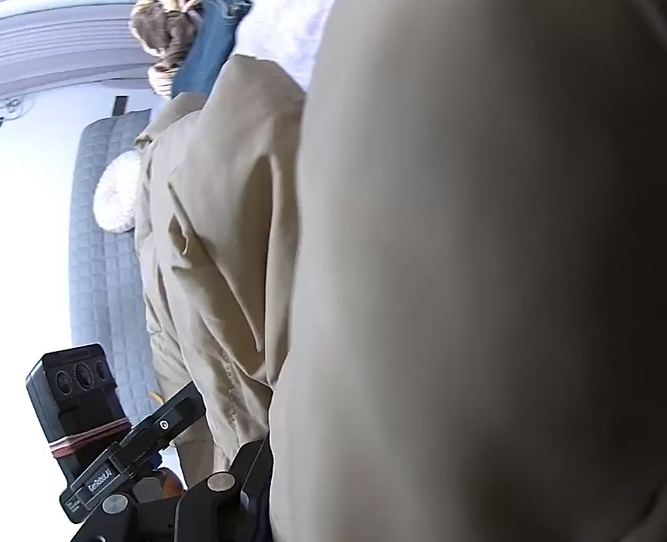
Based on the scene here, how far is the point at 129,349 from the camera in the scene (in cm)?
141.4

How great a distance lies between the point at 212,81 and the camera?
0.60 meters

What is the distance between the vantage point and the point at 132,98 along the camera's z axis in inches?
80.20

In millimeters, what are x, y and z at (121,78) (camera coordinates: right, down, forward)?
(-1418, -1312, 1923)

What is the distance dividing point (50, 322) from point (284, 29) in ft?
6.02

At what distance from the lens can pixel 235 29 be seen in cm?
51.2

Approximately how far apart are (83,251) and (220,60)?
54.53 inches

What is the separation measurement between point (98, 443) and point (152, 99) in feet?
8.34

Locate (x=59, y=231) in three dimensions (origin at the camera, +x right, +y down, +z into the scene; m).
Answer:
(-1.458, -0.257, 1.567)

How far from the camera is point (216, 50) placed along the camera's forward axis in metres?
0.56

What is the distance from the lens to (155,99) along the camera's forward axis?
2108 mm

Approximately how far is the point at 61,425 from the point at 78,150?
205.3 centimetres

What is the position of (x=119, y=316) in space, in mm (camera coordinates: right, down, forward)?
(-957, 171, 1443)

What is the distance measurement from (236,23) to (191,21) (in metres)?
0.31

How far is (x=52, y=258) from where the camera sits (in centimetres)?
152.5

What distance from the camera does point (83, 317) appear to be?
56.08 inches

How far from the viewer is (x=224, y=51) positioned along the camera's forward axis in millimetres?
544
